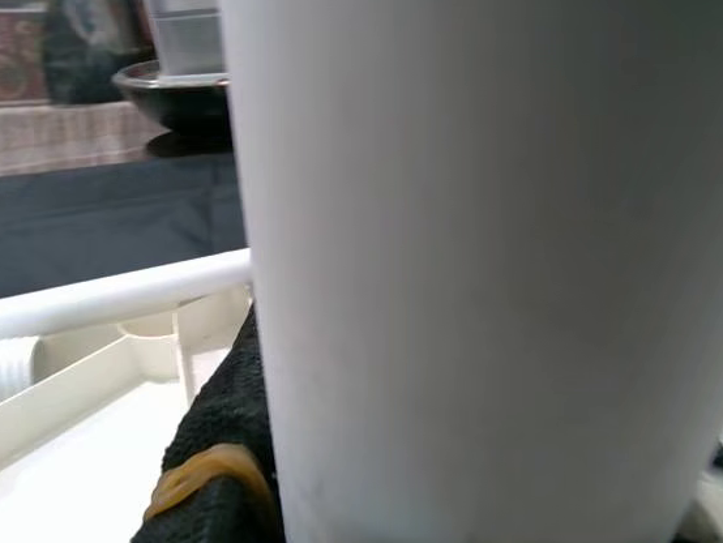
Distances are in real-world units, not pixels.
Q: Tell me the distance between the point at (559, 333) and the point at (306, 296). A rough figure will do.
A: Approximately 25 millimetres.
Q: Give the range difference of the point at (261, 422) relative to the point at (559, 333). A rough figure will do.
A: Approximately 22 millimetres.
Q: Which has the lower depth value, the point at (95, 354) or the point at (492, 441)?
A: The point at (492, 441).
Q: Report the depth value at the point at (128, 402). A rough figure will do.
A: Approximately 299 millimetres.
Q: How much distance lies between the point at (492, 441) and the point at (261, 422), point to point? A rough figure will do.
A: Approximately 31 millimetres.
Q: Estimate how far from the lens the point at (279, 86) is. A rough figure will do.
A: Approximately 48 millimetres.
Q: distance camera the point at (306, 296)
A rough figure will do.
A: Approximately 55 millimetres.
